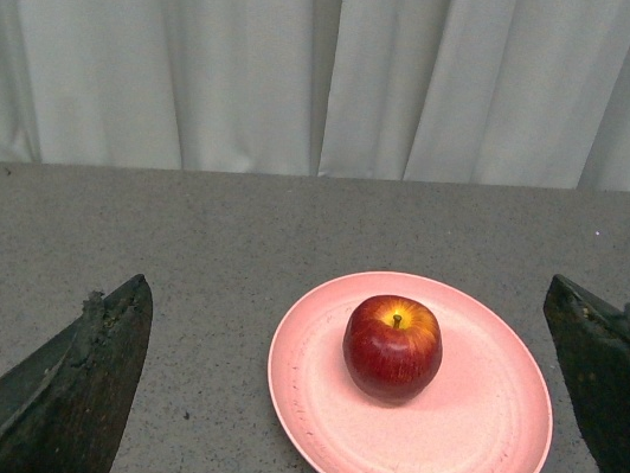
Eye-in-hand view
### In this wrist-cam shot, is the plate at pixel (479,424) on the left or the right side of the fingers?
right

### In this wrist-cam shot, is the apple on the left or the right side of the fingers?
right

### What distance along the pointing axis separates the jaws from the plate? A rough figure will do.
158 millimetres

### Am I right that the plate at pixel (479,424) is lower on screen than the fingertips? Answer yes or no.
yes

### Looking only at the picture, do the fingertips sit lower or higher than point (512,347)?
higher

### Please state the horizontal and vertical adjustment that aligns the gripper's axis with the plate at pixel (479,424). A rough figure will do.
right by 133 millimetres, then down by 274 millimetres

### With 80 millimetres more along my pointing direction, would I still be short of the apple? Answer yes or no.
yes

